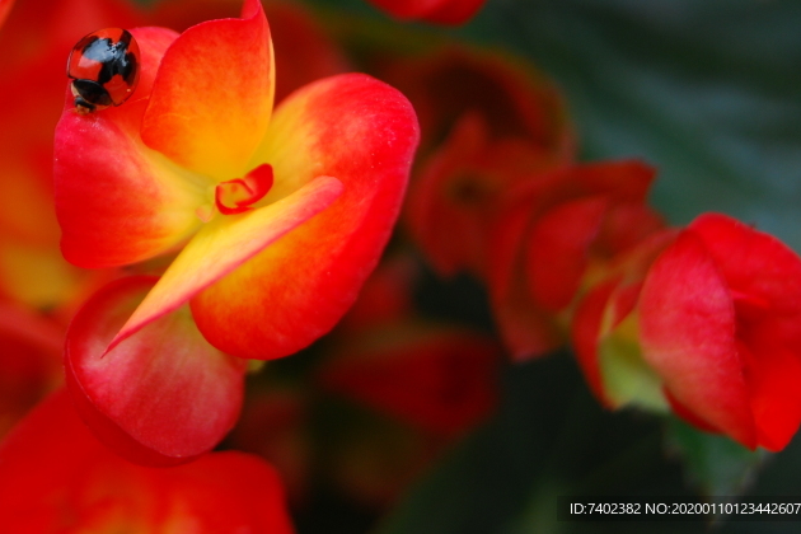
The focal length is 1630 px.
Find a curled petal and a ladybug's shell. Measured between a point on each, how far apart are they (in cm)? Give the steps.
Curled petal: at (333, 237), depth ≈ 11.0 cm
Ladybug's shell: at (104, 66), depth ≈ 11.4 cm
Offset in the image plane ≈ 1.9 cm
Depth offset = 11.4 - 11.0 = 0.4 cm
Total distance = √(offset in the image plane² + depth offset²) = √(1.9² + 0.4²) = 1.9 cm
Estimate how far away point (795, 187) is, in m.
0.179
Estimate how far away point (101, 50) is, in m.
0.114
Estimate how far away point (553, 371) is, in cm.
17.6
